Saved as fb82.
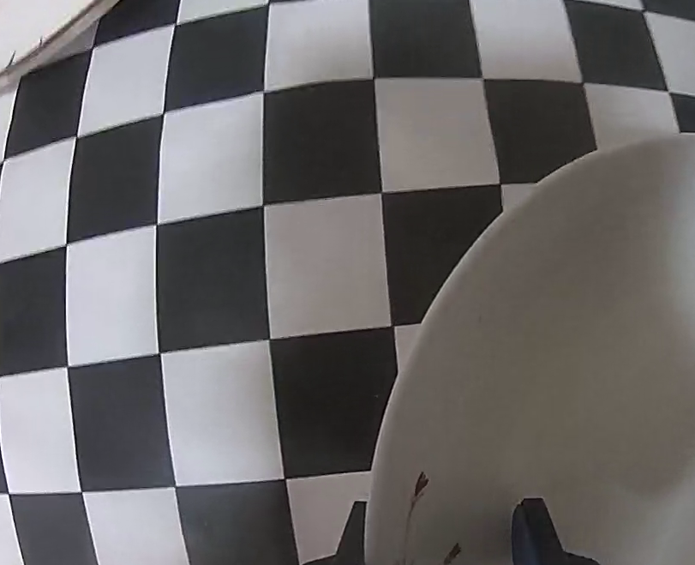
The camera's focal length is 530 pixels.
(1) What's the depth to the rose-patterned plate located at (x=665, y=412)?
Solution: 13.8 cm
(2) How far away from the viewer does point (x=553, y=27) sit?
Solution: 18.3 cm
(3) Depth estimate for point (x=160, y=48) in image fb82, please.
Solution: 19.0 cm
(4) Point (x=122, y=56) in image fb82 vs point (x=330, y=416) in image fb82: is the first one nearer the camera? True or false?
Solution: false
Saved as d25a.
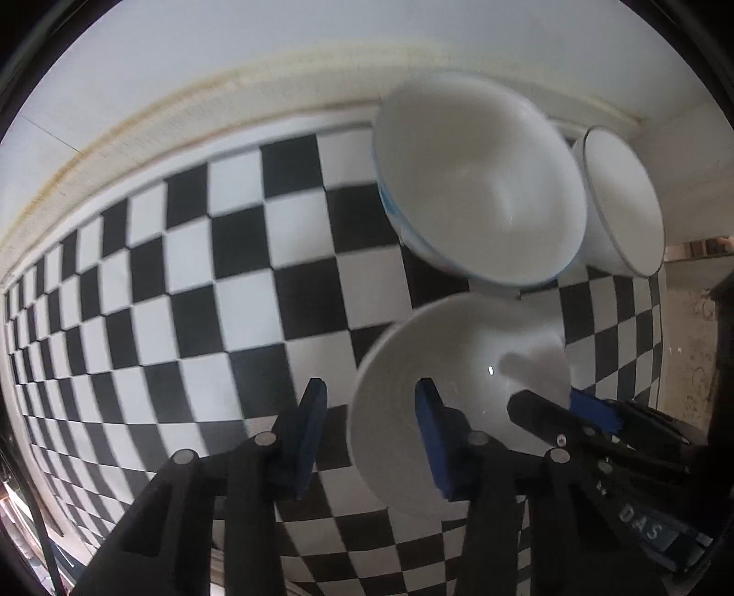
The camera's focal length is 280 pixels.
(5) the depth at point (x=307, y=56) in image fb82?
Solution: 18.4 cm
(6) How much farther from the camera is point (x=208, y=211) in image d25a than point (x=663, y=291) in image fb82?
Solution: 2.8 cm
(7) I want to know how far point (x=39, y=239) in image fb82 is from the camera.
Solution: 17.9 cm
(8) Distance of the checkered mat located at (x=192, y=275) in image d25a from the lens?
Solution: 16.4 cm
